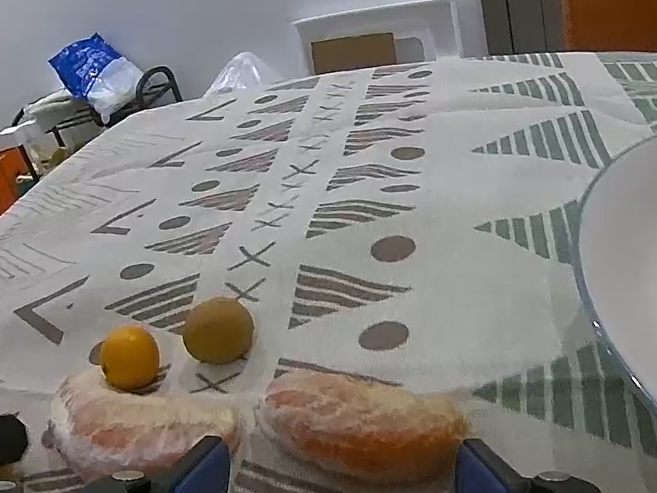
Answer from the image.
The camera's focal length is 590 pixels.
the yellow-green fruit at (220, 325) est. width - 27 mm
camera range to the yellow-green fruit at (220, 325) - 216 mm
